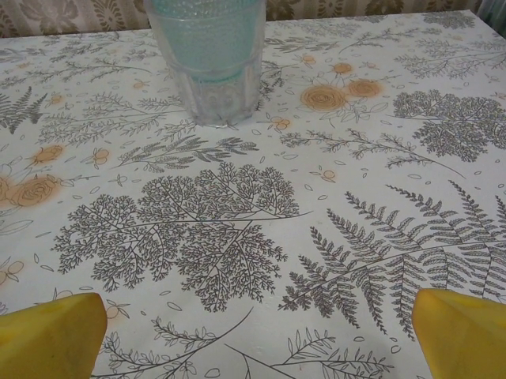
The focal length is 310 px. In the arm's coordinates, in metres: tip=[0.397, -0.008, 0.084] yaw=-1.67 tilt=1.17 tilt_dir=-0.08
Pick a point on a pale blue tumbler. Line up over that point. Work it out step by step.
Pale blue tumbler: pixel (207, 55)
Spot straight below the gripper: (265, 361)
Gap right in the image ≈ -0.031 m
Gap up in the image ≈ 0.174 m
Image right, in the arm's axes = (cos(yaw), sin(yaw)) = (cos(-1.67), sin(-1.67)) = (-0.099, -0.995)
Image up, in the arm's axes = (-sin(yaw), cos(yaw)) = (0.995, -0.099)
Move = gap right · image right + gap up · image up = -0.031 · (-0.099, -0.995) + 0.174 · (0.995, -0.099) = (0.176, 0.014) m
Goal = tip + move = (0.397, -0.008) + (0.176, 0.014) = (0.573, 0.006) m
Length of the move = √(0.176² + 0.014²) = 0.177 m
Lined up to begin with (within 0.02 m)? 0.177 ≥ 0.02, so no
